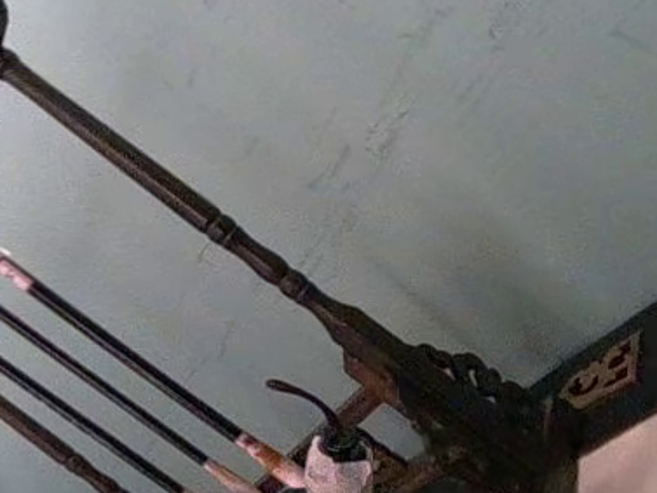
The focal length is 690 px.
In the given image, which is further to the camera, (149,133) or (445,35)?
(149,133)

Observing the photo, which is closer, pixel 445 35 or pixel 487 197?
pixel 445 35

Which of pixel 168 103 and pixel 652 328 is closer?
pixel 652 328

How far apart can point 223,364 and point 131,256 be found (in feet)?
0.368

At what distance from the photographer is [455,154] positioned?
1.214ft

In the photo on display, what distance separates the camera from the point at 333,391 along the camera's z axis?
512mm

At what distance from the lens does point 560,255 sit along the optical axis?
0.381 metres

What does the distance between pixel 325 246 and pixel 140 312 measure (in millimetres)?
185

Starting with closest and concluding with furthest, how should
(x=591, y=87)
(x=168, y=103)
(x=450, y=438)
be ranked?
(x=450, y=438) → (x=591, y=87) → (x=168, y=103)

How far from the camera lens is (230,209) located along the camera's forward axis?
17.52 inches

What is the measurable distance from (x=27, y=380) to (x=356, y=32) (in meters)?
0.276

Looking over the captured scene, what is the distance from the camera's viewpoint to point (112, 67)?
0.413 m

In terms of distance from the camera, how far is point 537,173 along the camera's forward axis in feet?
1.184

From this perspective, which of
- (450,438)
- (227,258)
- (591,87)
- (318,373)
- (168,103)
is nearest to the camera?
(450,438)

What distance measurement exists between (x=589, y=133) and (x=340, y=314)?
15.2 centimetres

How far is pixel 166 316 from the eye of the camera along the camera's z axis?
1.729 ft

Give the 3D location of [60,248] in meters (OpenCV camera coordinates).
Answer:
(-0.208, 0.002, 0.524)

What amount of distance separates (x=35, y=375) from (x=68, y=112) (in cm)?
42.0

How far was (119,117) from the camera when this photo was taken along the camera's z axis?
432 mm

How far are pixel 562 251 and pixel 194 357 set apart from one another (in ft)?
0.988

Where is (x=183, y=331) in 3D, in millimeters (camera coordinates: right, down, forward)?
(-113, 67, 532)

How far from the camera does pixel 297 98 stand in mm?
384

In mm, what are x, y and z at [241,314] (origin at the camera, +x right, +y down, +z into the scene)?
(-64, 50, 499)
